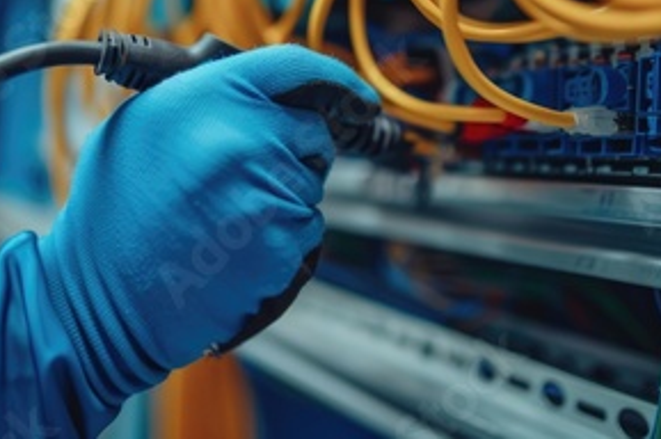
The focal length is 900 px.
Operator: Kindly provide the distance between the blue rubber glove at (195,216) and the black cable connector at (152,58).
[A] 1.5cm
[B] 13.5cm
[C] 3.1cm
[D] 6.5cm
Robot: [D] 6.5cm
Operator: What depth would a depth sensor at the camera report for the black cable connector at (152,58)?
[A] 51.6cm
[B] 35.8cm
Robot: [B] 35.8cm
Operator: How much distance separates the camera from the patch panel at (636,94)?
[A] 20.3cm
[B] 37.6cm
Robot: [B] 37.6cm
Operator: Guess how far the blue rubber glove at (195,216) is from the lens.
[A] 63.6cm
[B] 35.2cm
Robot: [B] 35.2cm
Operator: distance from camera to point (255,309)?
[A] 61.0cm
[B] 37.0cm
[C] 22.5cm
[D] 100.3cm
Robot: [B] 37.0cm
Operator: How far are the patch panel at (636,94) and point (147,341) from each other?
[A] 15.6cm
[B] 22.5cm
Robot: [B] 22.5cm
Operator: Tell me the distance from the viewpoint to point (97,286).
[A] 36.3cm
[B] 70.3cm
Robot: [A] 36.3cm
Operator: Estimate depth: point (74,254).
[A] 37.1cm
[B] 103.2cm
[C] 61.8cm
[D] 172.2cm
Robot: [A] 37.1cm
